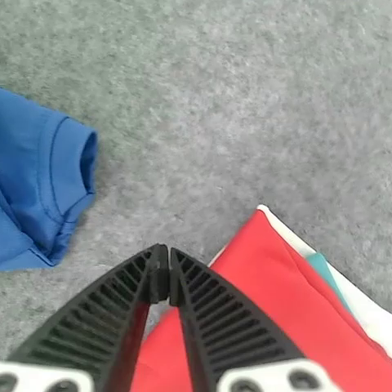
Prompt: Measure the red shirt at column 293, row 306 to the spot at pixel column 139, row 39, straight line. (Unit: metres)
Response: about 0.195m

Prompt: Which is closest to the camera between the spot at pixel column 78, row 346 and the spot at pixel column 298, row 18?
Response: the spot at pixel column 78, row 346

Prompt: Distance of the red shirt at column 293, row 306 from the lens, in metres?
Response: about 0.237m

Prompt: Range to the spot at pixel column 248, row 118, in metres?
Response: about 0.258m

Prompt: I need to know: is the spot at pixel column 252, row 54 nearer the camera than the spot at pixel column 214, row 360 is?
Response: no

